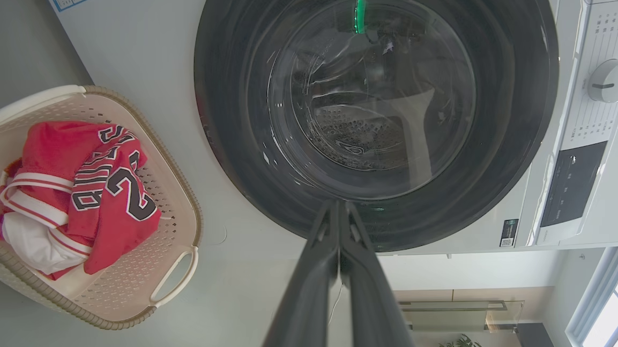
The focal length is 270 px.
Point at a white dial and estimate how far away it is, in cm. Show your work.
Position in the image: (610, 81)
Opposite edges: (607, 102), (616, 59)
Apparent span = sqrt((616 - 607)^2 + (102 - 59)^2) = 44 px
True span: about 4.6 cm
Distance from the camera = focal length * true span / apparent span = 270 * 4.6 / 44 = 28.2 cm
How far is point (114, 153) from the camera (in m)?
0.276
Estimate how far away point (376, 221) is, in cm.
38.6
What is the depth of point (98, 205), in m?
0.258
